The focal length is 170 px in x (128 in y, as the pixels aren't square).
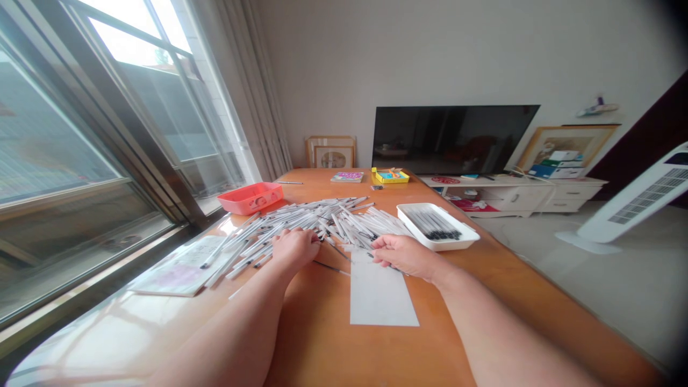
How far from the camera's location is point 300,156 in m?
1.781

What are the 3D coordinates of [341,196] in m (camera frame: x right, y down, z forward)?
(-0.020, -0.013, 0.736)

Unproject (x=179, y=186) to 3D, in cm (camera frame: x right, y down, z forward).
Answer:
(-80.8, -7.5, 83.6)

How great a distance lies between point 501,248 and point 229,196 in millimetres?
859

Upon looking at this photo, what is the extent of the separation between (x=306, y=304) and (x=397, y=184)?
2.449 ft

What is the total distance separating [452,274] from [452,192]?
1981 millimetres

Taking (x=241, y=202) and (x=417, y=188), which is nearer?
(x=241, y=202)

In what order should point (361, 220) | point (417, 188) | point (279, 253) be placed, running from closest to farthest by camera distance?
point (279, 253) < point (361, 220) < point (417, 188)

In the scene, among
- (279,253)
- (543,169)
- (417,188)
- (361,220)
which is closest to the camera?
(279,253)

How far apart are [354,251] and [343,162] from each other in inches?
57.34

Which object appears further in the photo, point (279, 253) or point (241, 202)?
point (241, 202)

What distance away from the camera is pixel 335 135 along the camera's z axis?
5.587 ft

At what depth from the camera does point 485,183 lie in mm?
1662

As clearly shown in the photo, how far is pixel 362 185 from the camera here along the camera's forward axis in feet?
2.868

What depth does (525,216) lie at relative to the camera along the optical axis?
1.828 metres

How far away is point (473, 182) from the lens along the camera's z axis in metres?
1.688

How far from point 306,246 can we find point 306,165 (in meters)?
1.579

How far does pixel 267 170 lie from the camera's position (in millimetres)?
1237

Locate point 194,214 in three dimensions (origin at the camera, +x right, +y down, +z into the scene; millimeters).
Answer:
(-813, 113, 926)

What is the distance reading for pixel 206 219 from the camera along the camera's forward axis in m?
0.978

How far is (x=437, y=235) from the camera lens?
43.7 cm

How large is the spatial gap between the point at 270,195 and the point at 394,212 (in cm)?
46.1
